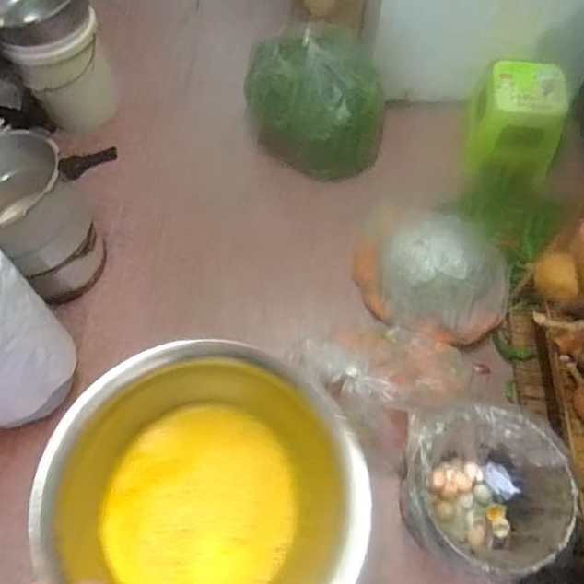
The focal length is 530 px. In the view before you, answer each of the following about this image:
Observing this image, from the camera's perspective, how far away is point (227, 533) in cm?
57.8

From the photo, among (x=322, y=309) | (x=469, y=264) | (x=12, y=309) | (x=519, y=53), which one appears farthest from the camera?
(x=519, y=53)

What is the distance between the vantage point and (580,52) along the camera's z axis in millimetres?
1639

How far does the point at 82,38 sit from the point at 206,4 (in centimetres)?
58.2

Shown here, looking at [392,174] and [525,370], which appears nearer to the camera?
[525,370]

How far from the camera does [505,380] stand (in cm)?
142.4

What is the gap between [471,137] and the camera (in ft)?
5.470

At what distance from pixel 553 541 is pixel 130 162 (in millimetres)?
1594

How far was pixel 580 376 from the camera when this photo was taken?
1126 millimetres

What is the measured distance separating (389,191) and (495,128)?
1.178ft

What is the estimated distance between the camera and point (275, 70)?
1635 mm

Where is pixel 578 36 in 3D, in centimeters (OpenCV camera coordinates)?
(87.7, -78.1, 161.6)

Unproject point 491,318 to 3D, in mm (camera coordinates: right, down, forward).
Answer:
(533, 70, 1413)

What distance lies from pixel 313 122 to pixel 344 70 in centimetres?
18.8

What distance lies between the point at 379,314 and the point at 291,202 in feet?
1.570

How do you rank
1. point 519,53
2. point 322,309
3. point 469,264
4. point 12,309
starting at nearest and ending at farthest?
point 12,309 < point 469,264 < point 322,309 < point 519,53

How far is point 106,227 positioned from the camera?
5.576ft

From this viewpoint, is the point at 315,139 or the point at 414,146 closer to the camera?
the point at 315,139

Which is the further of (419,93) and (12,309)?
(419,93)

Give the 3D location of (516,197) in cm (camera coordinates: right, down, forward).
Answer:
(68.8, -29.0, 162.3)

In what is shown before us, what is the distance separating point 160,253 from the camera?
5.491 ft

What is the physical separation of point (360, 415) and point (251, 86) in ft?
3.549

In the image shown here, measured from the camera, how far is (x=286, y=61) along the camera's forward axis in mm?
1602
